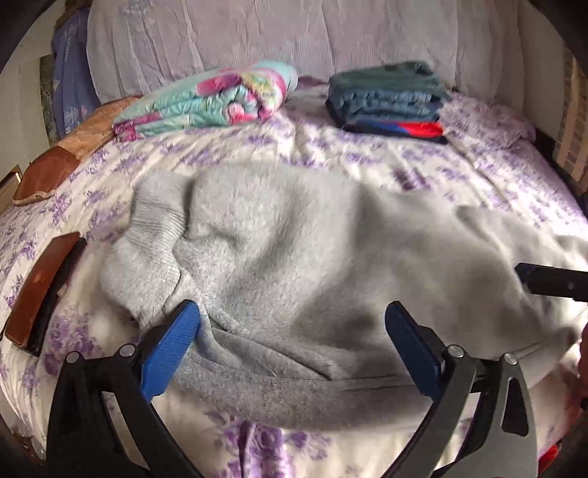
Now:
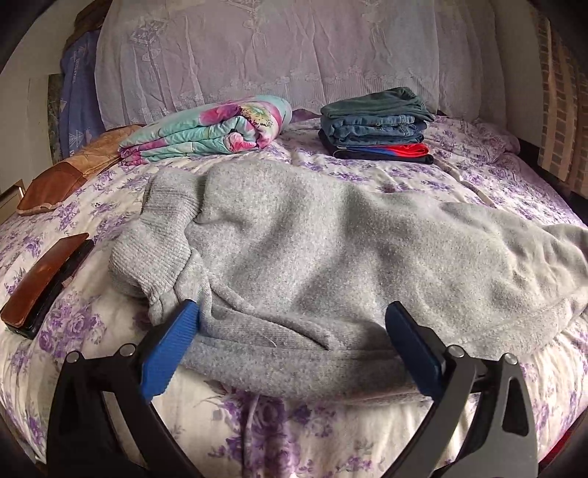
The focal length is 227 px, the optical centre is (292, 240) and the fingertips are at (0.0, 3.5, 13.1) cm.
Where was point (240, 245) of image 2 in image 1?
[235, 262]
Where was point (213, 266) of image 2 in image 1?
[205, 287]
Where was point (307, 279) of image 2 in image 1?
[310, 299]
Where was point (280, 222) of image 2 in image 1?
[279, 236]
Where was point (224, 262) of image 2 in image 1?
[217, 282]
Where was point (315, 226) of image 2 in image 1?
[319, 238]
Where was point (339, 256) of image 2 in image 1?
[346, 271]
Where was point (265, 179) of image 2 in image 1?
[261, 185]
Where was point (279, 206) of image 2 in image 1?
[278, 216]
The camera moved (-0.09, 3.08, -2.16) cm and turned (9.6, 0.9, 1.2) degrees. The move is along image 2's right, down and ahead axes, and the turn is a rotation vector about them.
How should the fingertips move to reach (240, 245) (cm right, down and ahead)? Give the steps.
In image 1: (235, 262)
Lens distortion: small
Corrected for the turn = (235, 262) rotated by (-9.6, -0.9, -1.2) degrees = (230, 303)
Disparity in y = 303 - 245 = 58 px
Pixels from centre = 303 - 240 = 63 px
Depth = (focal length * move down - pixels from centre * move ahead) / disparity = (227 * 3.08 - 63 * (-2.16)) / 58 = (699.16 - (-136.08)) / 58 = 835.24 / 58 = 14.4 cm
Right of the camera = (x - centre x) * depth / focal length = (240 - 292) * 14.4 / 227 = -3.3 cm
Down from the camera = (y - centre y) * depth / focal length = (245 - 240) * 14.4 / 227 = 0.3 cm
Offset = (right, down, depth) - fingertips = (-3.3, 0.3, 14.4) - (0.0, 3.5, 13.1) = (-3.3, -3.2, 1.3) cm
Is that point where the fingertips would close? no
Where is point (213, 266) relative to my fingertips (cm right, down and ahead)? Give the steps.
In image 1: (205, 287)
Lens distortion: small
Corrected for the turn = (205, 287) rotated by (-9.6, -0.9, -1.2) degrees = (198, 331)
Disparity in y = 331 - 266 = 65 px
Pixels from centre = 331 - 240 = 91 px
Depth = (focal length * move down - pixels from centre * move ahead) / disparity = (227 * 3.08 - 91 * (-2.16)) / 65 = (699.16 - (-196.56)) / 65 = 895.72 / 65 = 13.8 cm
Right of the camera: about -5.0 cm
Down from the camera: about 1.6 cm
Offset = (right, down, depth) - fingertips = (-5.0, 1.6, 13.8) - (0.0, 3.5, 13.1) = (-5.0, -1.9, 0.7) cm
Is that point where the fingertips would close? no
